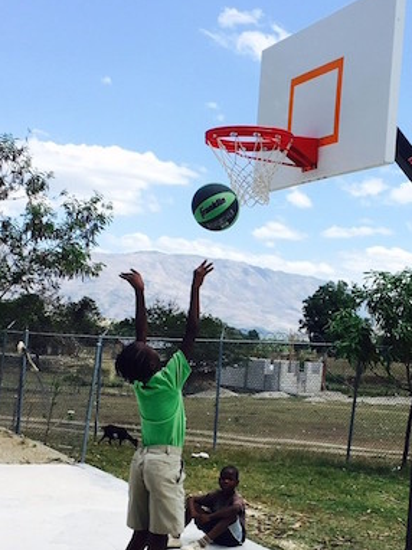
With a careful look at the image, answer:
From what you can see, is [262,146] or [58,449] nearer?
[262,146]

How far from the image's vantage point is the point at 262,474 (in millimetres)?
12727

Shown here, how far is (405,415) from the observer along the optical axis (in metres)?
26.4

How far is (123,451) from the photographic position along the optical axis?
48.2 ft

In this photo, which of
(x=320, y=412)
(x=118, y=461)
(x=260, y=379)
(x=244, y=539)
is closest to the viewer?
(x=244, y=539)

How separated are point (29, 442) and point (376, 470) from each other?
17.9 feet

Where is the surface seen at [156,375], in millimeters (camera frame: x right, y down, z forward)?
(-253, 509, 4745)

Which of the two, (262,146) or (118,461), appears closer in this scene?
(262,146)

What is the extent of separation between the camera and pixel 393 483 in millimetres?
12787

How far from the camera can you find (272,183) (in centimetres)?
798

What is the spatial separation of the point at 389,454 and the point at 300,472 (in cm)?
450

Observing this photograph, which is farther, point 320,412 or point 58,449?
point 320,412

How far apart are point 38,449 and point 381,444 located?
838 centimetres

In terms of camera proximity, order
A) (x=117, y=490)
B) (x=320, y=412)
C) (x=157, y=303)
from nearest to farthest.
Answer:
(x=117, y=490)
(x=320, y=412)
(x=157, y=303)

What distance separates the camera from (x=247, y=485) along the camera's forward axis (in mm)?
11581

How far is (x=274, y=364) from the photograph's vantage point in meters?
38.0

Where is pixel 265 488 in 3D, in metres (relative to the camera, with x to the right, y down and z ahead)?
(0.74, 2.65, 11.40)

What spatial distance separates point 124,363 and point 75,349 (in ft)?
69.6

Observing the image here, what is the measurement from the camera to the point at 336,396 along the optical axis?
35.3 m

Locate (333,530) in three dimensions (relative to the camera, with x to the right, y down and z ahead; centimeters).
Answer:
(124, 249, 888)

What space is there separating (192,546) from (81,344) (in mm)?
25547

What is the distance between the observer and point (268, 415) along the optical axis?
80.2 ft

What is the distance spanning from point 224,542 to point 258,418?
16.0 meters
